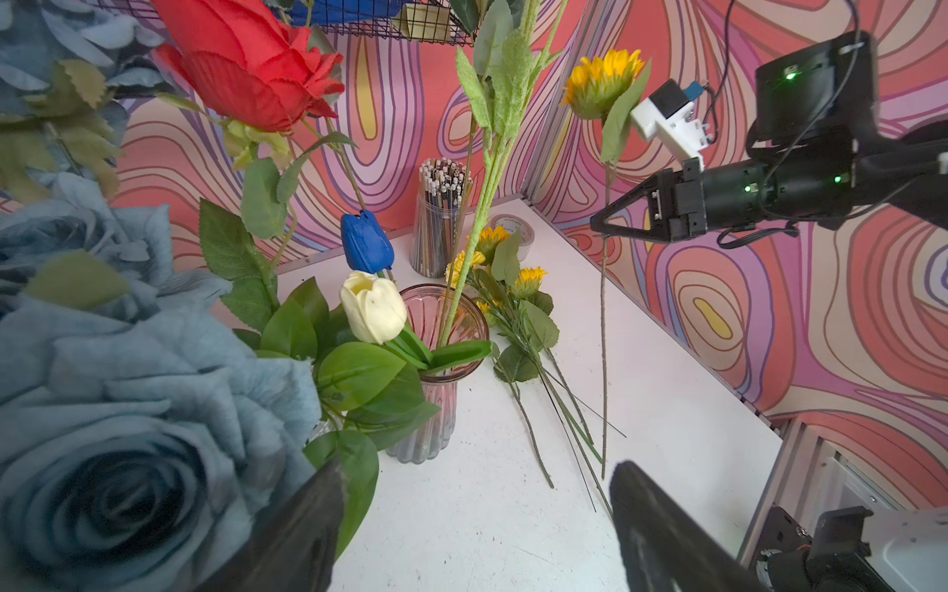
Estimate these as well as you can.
Left or right: where is the blue tulip at (x=367, y=243) relative to the jaws?
A) left
B) right
A
Horizontally speaking, is the white tulip at (x=372, y=312) right of the tool tip?
A) No
B) Yes
A
How far away from the viewer does the white tulip at (x=372, y=312) sit?
A) 180 millimeters
B) 97 millimeters
C) 28 millimeters
D) 52 millimeters
A
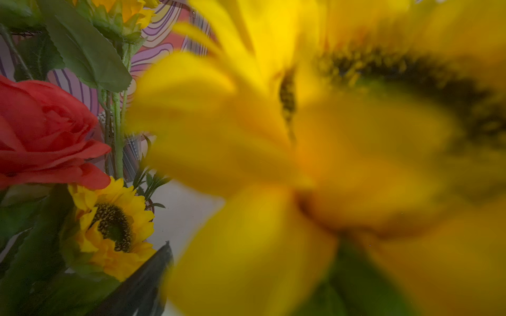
Left or right: where is the red rose at (x=46, y=131) relative to the jaws?
A) left
B) right
A
How far away from the viewer does the red rose at (x=46, y=131) sit?
A) 181 millimeters
B) 302 millimeters
C) 109 millimeters
C
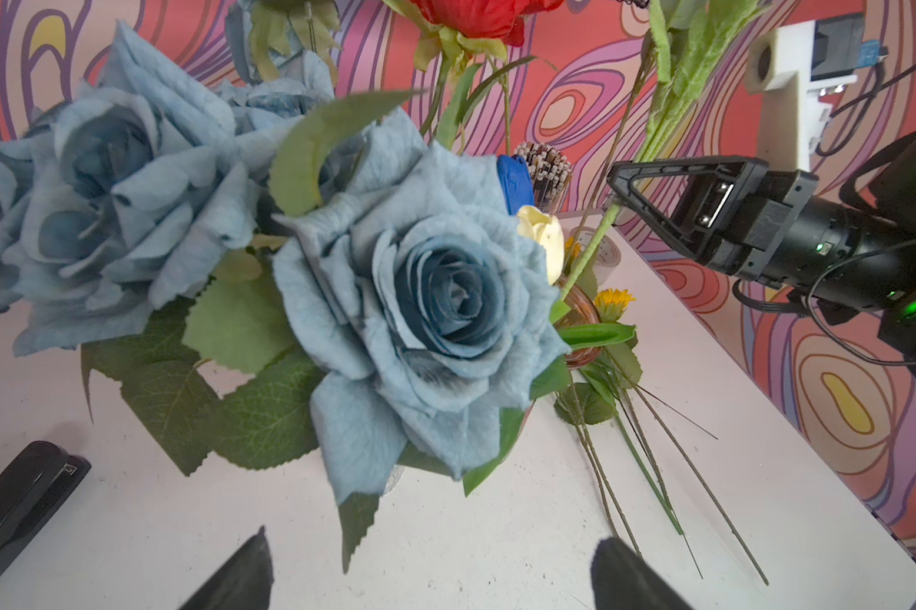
Left or right: where is the black stapler at (x=6, y=519) relative to the jaws?
A) right
B) left
B
How far away from the viewer does the black stapler at (x=6, y=519) sit?
A) 301 millimeters
B) 133 millimeters
C) 200 millimeters
A
